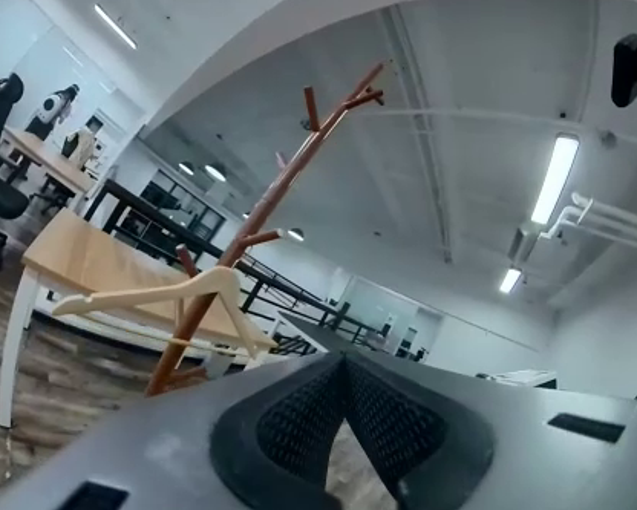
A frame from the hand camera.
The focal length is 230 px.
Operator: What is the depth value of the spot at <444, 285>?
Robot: 480.5 centimeters.
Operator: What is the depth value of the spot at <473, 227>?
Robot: 346.1 centimeters.
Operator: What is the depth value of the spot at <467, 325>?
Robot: 431.1 centimeters.
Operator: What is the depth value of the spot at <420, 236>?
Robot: 475.3 centimeters.
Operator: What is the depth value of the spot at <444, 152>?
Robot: 248.9 centimeters.
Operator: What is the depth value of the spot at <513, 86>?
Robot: 129.7 centimeters.
